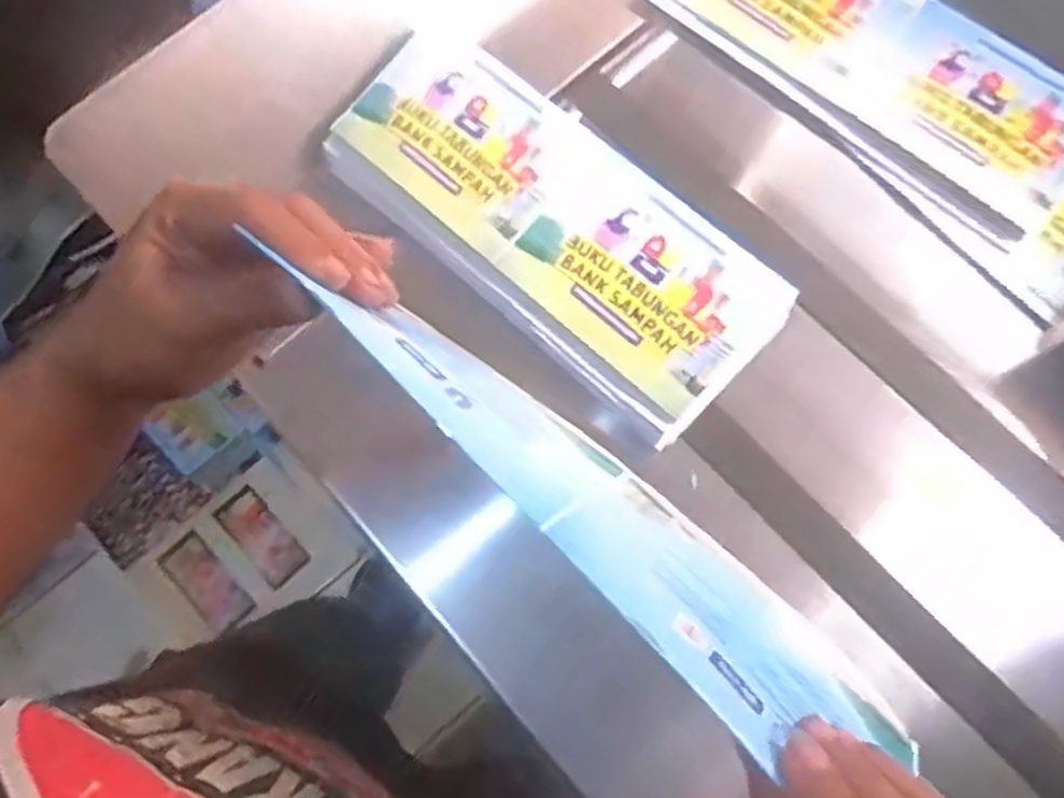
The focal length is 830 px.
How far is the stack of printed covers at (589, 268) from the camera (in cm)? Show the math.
Edges: (378, 70), (736, 377)
Real span ≈ 30.4 cm
Span in the image = √((736 − 378)² + (377 − 70)²) = 472 px
Depth = focal length × real span / span in the image = 830 × 30.4 / 472 = 53.5 cm
